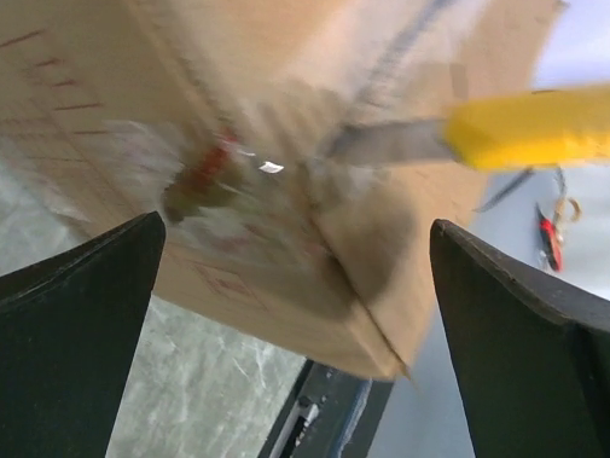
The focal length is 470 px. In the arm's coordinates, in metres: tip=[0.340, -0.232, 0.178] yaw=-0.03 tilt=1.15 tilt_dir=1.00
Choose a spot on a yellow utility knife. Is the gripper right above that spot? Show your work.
Yellow utility knife: at (605, 120)
Spot straight below the gripper: (293, 227)
Error right in the picture ≈ 0.001 m
Error up in the picture ≈ 0.028 m
Picture right, in the arm's axes = (cos(yaw), sin(yaw)) = (cos(-0.03), sin(-0.03)) = (1.000, -0.030)
Picture up, in the arm's axes = (-sin(yaw), cos(yaw)) = (0.030, 1.000)
Move = error right · picture right + error up · picture up = 0.001 · (1.000, -0.030) + 0.028 · (0.030, 1.000) = (0.002, 0.028) m
Goal = tip + move = (0.340, -0.232) + (0.002, 0.028) = (0.342, -0.204) m
Distance to move = √(0.002² + 0.028²) = 0.028 m
Lined up (within 0.02 m)? 0.028 ≥ 0.02, so no
